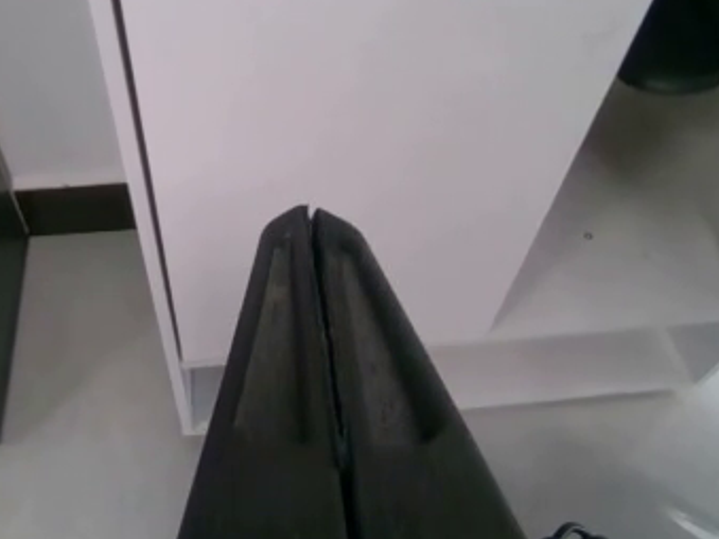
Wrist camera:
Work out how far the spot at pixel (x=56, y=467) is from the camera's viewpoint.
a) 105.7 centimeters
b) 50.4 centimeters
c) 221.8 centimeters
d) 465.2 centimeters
b
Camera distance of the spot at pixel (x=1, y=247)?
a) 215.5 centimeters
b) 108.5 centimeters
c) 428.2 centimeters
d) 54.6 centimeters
d
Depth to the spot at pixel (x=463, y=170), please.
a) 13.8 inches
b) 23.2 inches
a
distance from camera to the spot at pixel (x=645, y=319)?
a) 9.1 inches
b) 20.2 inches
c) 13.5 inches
b
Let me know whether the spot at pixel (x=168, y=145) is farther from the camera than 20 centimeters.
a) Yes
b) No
a
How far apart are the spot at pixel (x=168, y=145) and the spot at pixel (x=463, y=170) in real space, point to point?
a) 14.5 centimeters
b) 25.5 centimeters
a
